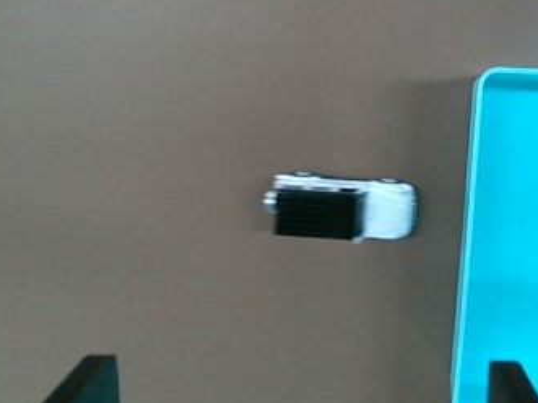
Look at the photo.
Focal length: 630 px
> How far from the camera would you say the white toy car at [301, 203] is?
22 inches
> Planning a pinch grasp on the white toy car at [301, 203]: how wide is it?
2 inches
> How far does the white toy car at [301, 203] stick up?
2 inches
